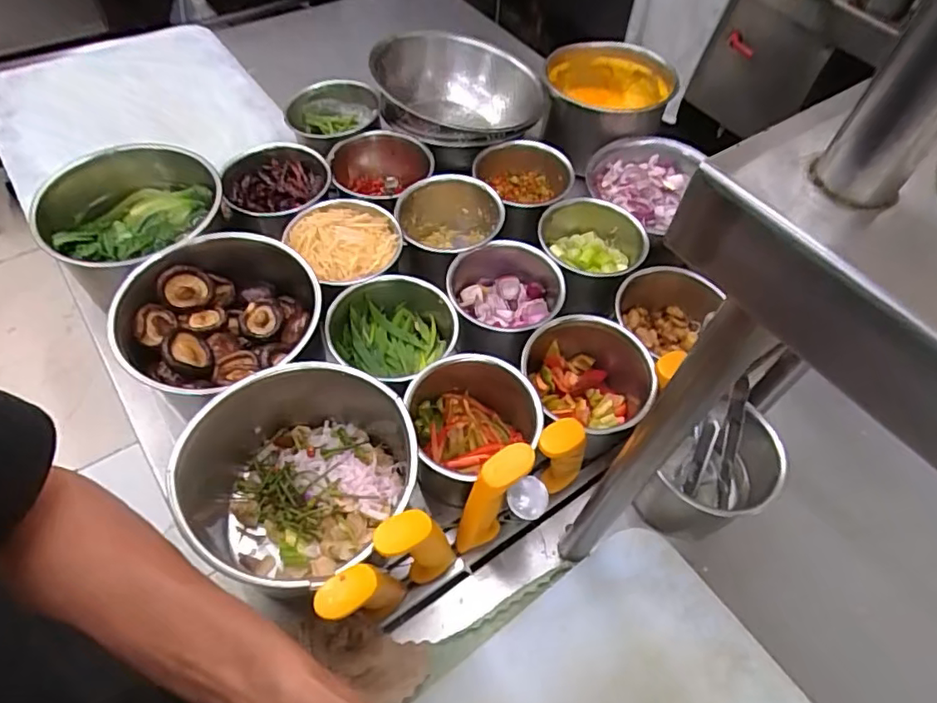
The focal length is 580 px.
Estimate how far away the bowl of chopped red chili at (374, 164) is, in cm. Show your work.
Endpoints: (329, 163), (434, 163)
Physical size ≈ 13.0 cm
Apparent size = 434 − 329 = 105 px
Distance = focal length × physical size ÷ apparent size = 580 × 13.0 ÷ 105 = 71.8 cm
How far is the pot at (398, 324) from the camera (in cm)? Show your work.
Endpoints: (322, 331), (459, 331)
Physical size ≈ 13.5 cm
Apparent size = 459 − 322 = 137 px
Distance = focal length × physical size ÷ apparent size = 580 × 13.5 ÷ 137 = 57.2 cm
